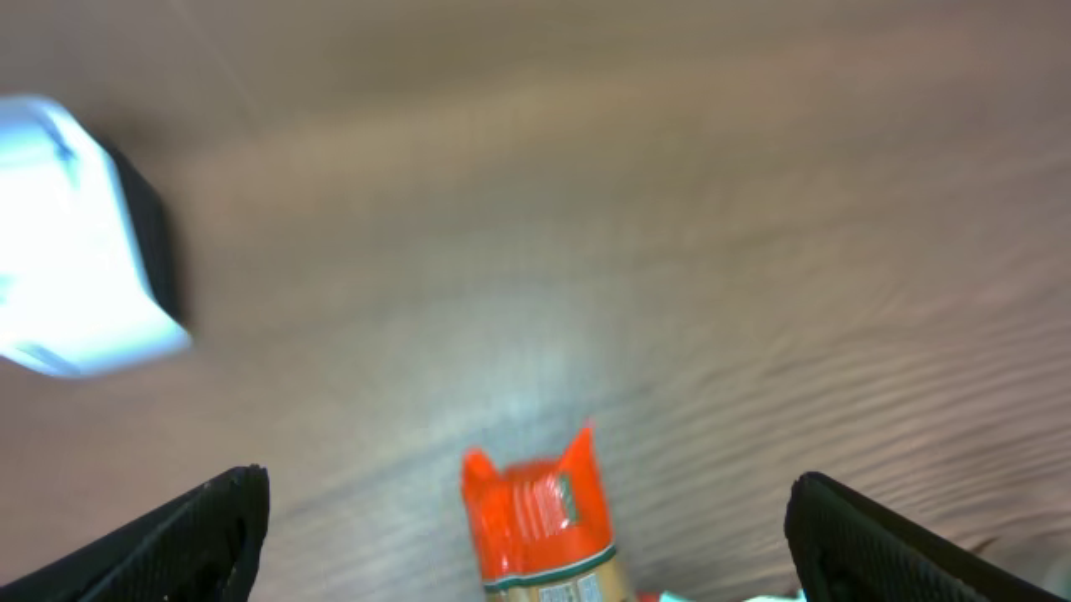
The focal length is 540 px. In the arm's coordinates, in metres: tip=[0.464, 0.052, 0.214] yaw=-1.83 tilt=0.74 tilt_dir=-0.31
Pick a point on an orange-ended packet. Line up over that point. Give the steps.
Orange-ended packet: at (538, 509)
Where the gripper would land: (514, 480)
Gap right in the picture ≈ 0.012 m
Gap up in the picture ≈ -0.012 m
Picture right, in the arm's axes = (cos(yaw), sin(yaw)) = (cos(-1.83), sin(-1.83)) = (-0.256, -0.967)
Picture up, in the arm's axes = (-sin(yaw), cos(yaw)) = (0.967, -0.256)
Move = gap right · picture right + gap up · picture up = 0.012 · (-0.256, -0.967) + (-0.012) · (0.967, -0.256) = (-0.015, -0.009) m
Target = tip + move = (0.464, 0.052) + (-0.015, -0.009) = (0.449, 0.043) m
Length of the move = √((-0.015)² + (-0.009)²) = 0.017 m
Lined up already (within 0.02 m)? 0.017 < 0.02, so yes
